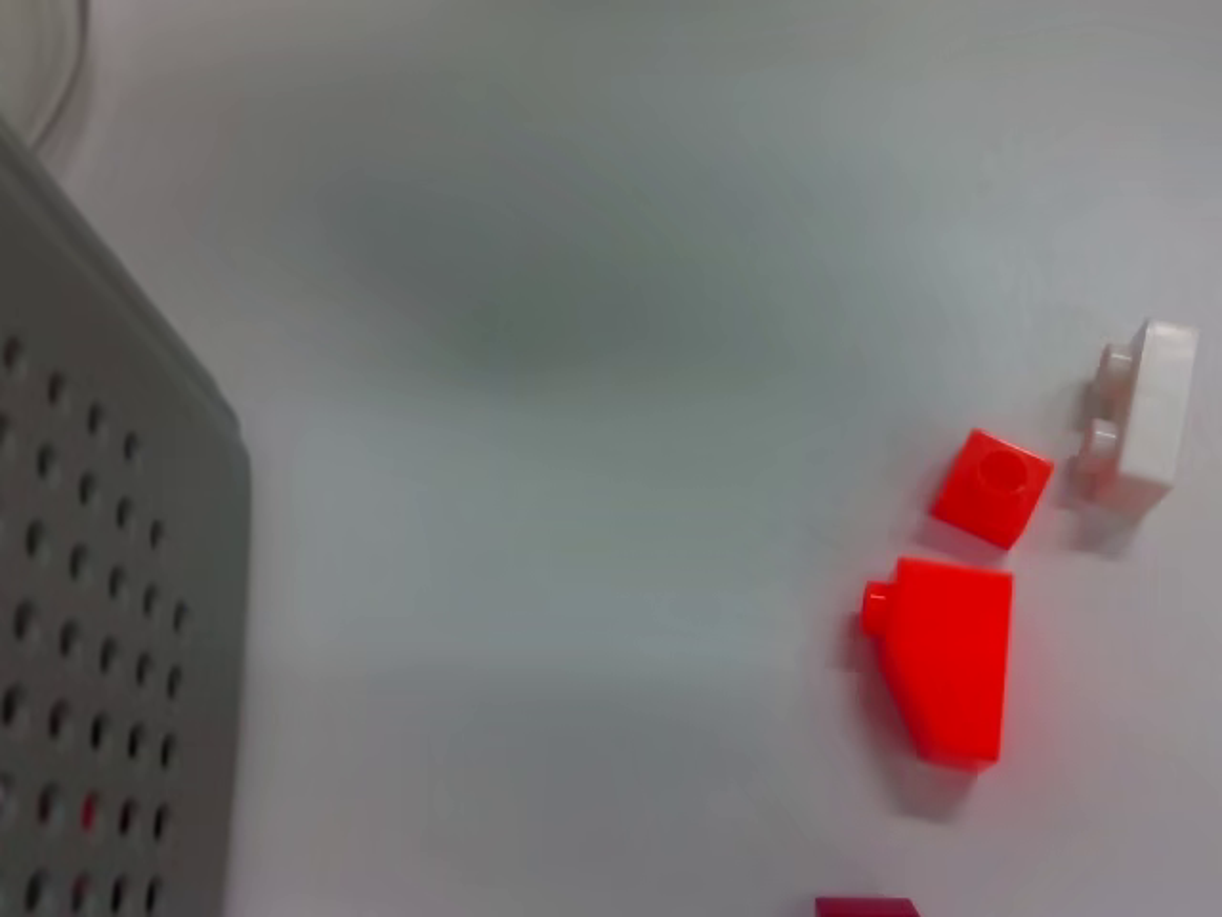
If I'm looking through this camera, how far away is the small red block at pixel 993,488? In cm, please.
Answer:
Roughly 20.6 cm.
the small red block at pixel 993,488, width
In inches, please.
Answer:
Roughly 0.6 in.
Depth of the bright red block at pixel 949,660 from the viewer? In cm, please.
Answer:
Roughly 19.3 cm.
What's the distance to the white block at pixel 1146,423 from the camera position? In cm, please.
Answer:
Roughly 20.2 cm.
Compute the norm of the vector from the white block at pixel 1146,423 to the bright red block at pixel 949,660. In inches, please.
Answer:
Roughly 2.1 in.
